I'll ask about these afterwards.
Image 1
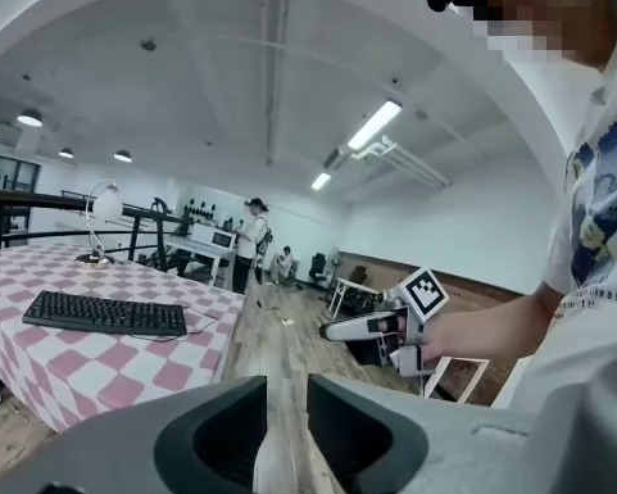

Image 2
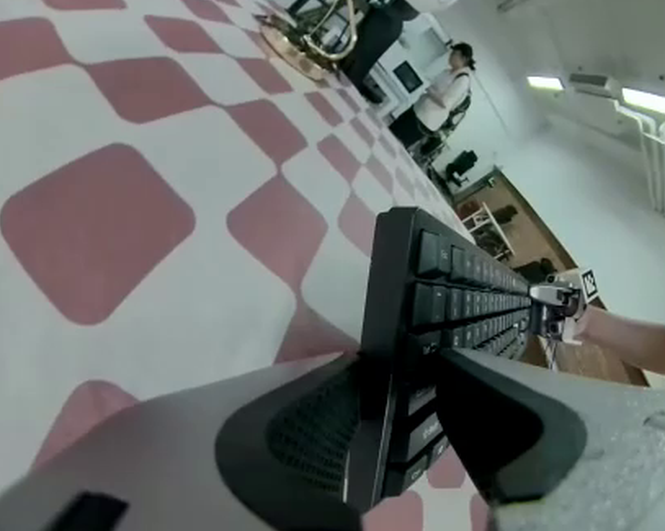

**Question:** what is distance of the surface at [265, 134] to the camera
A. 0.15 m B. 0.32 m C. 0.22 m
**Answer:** C

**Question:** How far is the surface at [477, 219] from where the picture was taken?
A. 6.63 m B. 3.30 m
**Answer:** B

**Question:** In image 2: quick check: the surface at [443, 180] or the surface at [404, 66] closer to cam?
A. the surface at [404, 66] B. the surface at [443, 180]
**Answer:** A

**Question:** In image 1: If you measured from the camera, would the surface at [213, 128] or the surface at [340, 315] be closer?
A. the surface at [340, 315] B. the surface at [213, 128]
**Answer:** A

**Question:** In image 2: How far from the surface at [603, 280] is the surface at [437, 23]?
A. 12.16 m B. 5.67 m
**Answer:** B

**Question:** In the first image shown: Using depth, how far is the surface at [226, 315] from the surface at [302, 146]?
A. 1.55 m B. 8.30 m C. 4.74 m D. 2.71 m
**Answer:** C

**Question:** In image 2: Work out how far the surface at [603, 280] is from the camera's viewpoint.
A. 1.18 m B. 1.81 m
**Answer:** B

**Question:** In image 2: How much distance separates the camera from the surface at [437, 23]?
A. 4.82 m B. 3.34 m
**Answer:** B

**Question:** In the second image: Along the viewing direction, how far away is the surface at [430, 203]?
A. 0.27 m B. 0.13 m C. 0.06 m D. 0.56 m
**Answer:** D

